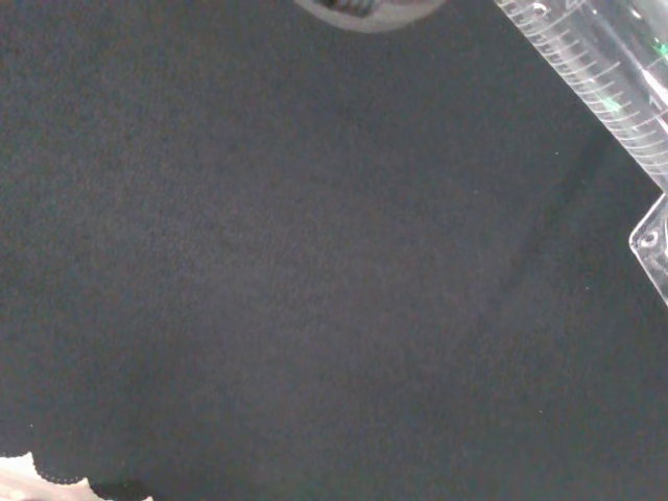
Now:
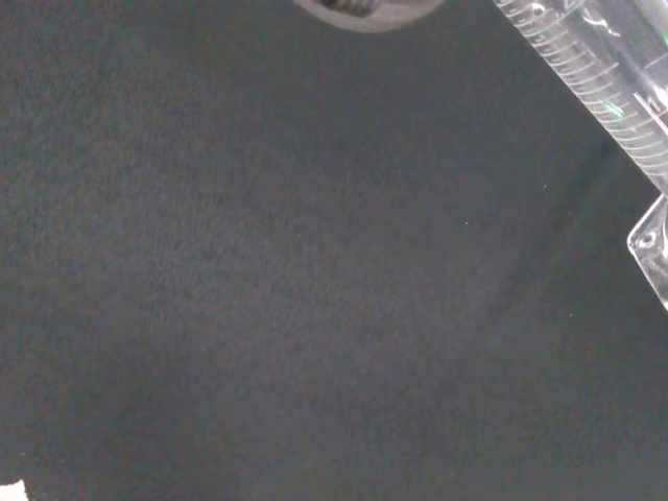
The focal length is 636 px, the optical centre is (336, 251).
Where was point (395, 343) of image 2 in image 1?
[403, 317]
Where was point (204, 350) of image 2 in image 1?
[209, 322]
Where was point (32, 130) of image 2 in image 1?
[33, 99]
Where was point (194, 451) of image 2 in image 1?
[202, 424]
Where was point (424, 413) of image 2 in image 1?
[434, 389]
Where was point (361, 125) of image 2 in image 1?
[364, 90]
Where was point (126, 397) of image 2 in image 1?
[133, 369]
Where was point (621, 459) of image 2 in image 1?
[642, 439]
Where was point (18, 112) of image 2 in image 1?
[18, 80]
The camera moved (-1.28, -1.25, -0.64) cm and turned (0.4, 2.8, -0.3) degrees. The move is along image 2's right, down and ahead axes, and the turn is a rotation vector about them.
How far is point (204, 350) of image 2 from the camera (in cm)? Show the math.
In image 1: (209, 322)
Lens distortion: small
Without the rotation = (209, 322) rotated by (-0.4, -2.8, 0.3) degrees = (176, 327)
Disparity in x = 176 - 204 = -28 px
Pixels from centre = 176 - 336 = -160 px
Depth = (focal length × move right - pixels from centre × move ahead) / disparity = (636 × (-1.28) - (-160) × (-0.64)) / (-28) = (-814.08 - 102.4) / (-28) = -916.48 / (-28) = 32.7 cm
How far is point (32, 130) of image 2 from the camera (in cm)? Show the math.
In image 1: (33, 99)
Lens distortion: small
Without the rotation = (33, 99) rotated by (-0.4, -2.8, 0.3) degrees = (-5, 98)
Disparity in x = -5 - 32 = -37 px
Pixels from centre = -5 - 336 = -341 px
Depth = (focal length × move right - pixels from centre × move ahead) / disparity = (636 × (-1.28) - (-341) × (-0.64)) / (-37) = (-814.08 - 218.24) / (-37) = -1032.32 / (-37) = 27.9 cm
